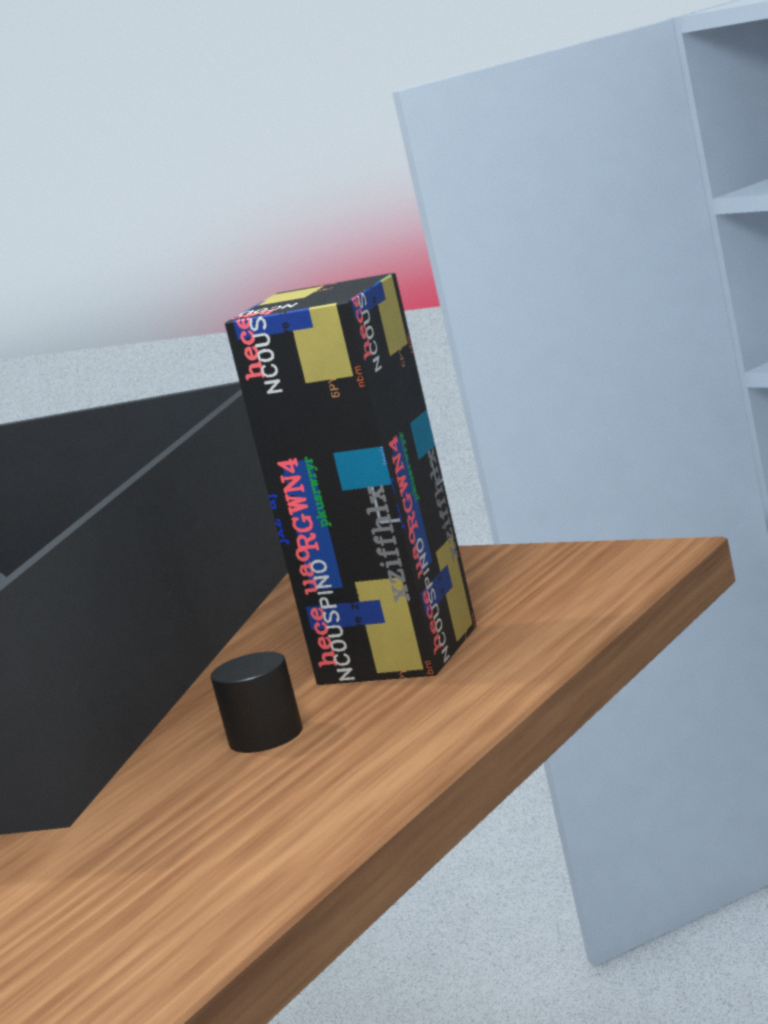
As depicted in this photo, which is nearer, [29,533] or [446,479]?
[29,533]

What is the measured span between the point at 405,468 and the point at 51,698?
0.214m

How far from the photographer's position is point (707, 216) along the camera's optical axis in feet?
6.225

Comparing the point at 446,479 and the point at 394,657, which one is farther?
the point at 446,479

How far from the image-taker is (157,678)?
1029 millimetres

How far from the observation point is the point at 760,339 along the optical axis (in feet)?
6.381

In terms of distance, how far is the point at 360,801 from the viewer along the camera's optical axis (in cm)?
86.3

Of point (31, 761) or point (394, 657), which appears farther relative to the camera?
point (394, 657)

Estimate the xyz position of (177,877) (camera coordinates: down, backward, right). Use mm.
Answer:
(157, -830, -89)

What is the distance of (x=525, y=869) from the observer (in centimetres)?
222.1

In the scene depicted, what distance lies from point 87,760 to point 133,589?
112 mm

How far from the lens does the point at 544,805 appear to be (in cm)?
237.5

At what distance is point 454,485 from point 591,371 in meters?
2.081

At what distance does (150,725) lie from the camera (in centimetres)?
101.2

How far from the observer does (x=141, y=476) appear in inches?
41.22

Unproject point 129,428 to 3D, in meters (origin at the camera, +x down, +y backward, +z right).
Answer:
(-0.055, -1.276, -0.168)

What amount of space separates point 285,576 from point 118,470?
14.4 cm

